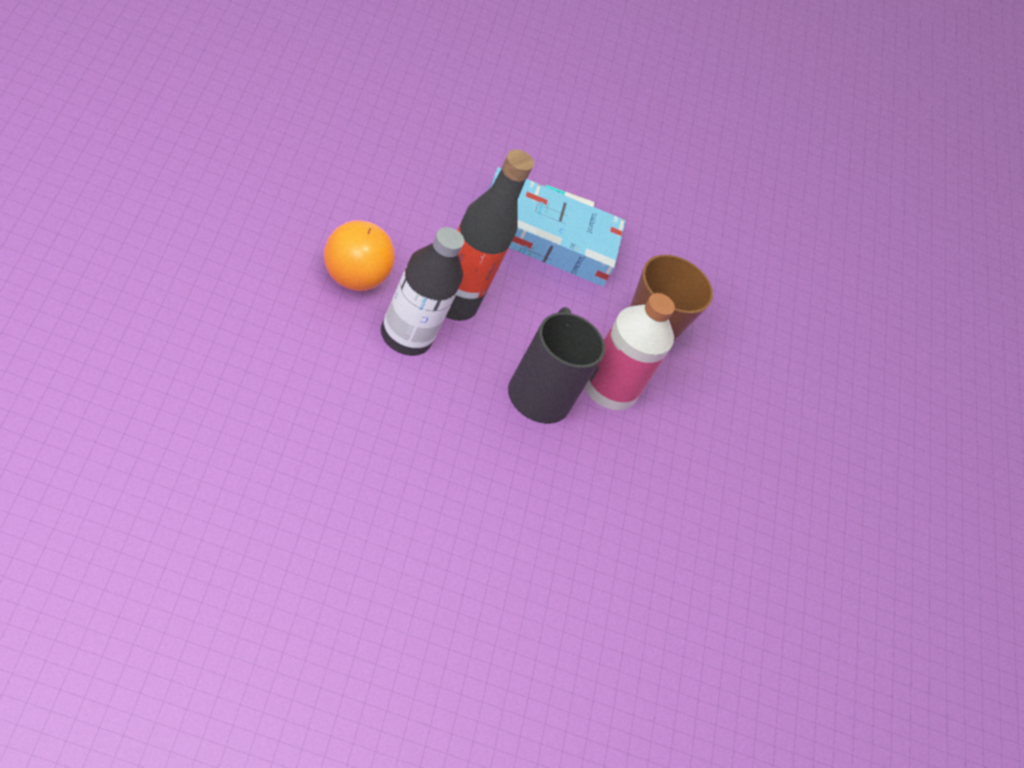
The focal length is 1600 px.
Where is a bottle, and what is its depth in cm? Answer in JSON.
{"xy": [632, 353], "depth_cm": 174.9}
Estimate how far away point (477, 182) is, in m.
1.98
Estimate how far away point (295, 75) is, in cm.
198.7
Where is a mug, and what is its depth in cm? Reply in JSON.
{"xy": [550, 377], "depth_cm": 171.5}
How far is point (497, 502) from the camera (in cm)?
168.3
